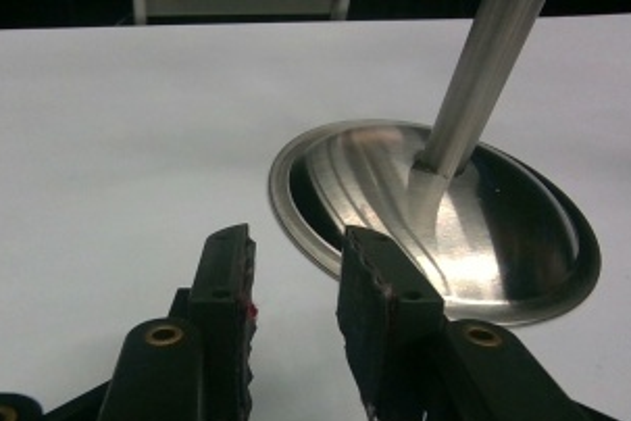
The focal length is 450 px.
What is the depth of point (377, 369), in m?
0.080
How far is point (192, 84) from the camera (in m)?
0.283
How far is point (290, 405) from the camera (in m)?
0.131
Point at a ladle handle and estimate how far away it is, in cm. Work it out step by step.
Position in the image: (469, 82)
Edges: (455, 71), (498, 92)
Apparent size = √((498 - 455)² + (92 - 71)²) = 48 px
Actual size ≈ 1.8 cm
Depth = focal length · actual size / apparent size = 450 · 1.8 / 48 = 16.9 cm
